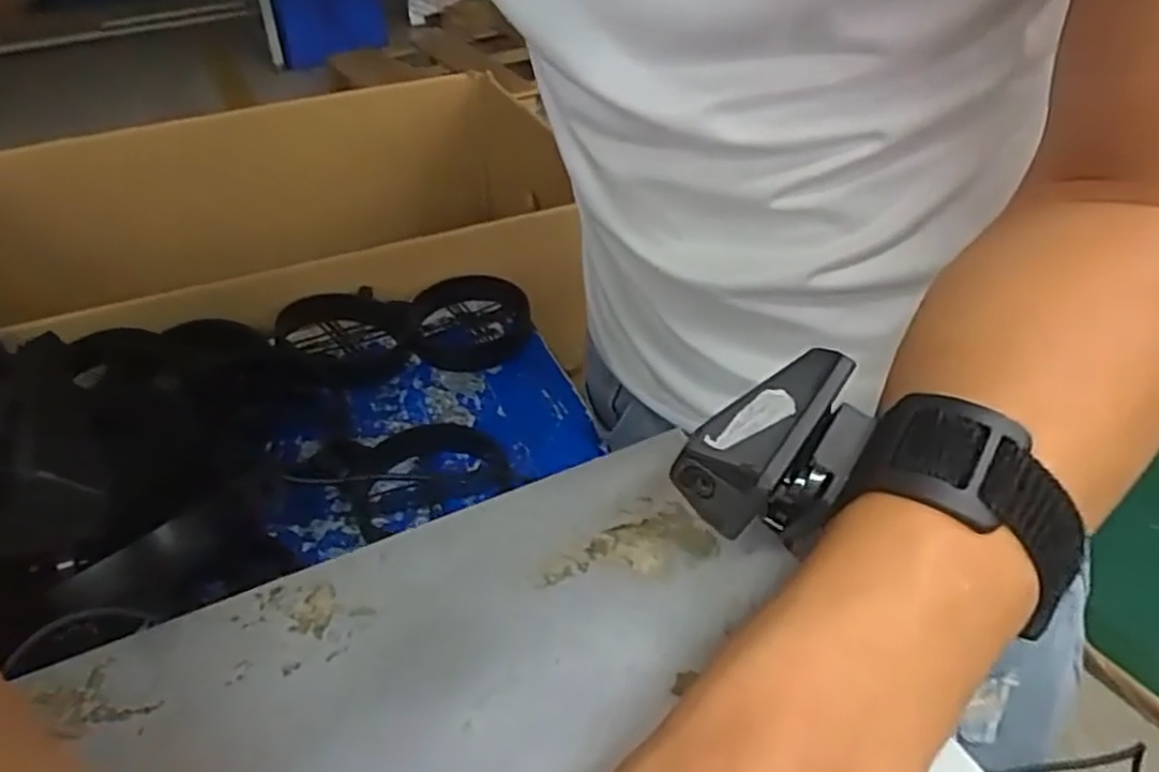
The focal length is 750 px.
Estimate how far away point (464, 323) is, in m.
0.61
